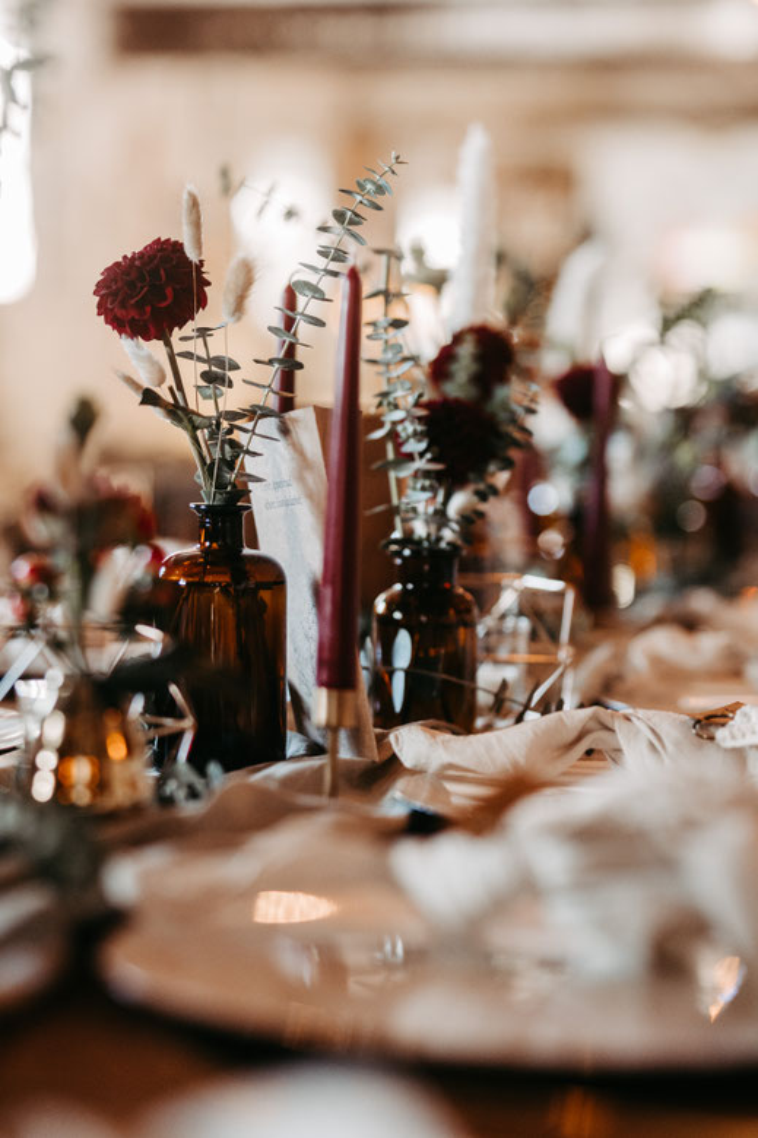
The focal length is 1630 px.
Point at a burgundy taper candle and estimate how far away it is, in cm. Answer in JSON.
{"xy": [342, 507], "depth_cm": 83.5}
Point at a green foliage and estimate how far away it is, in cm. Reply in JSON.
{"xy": [219, 367], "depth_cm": 99.2}
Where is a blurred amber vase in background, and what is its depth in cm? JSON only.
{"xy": [230, 640], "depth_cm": 98.2}
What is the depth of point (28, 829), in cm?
72.3
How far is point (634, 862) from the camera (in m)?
0.683
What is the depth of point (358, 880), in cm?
74.6
